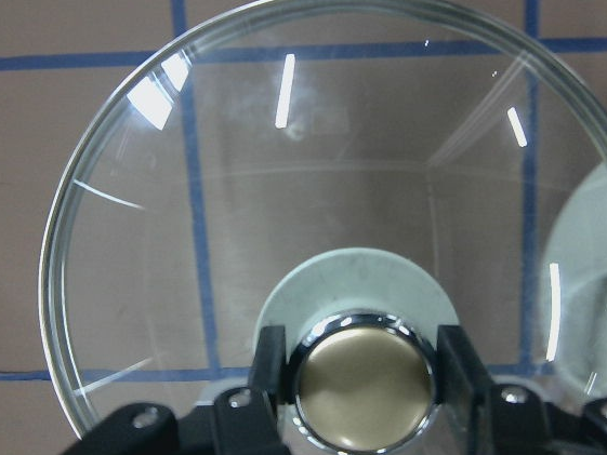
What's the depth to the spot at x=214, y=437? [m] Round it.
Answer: 0.10 meters
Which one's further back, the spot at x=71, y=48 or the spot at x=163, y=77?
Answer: the spot at x=71, y=48
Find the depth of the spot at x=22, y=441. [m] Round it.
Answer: 0.41 meters
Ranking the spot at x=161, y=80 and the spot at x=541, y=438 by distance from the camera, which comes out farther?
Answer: the spot at x=161, y=80
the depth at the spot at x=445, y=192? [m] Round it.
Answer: 0.36 meters
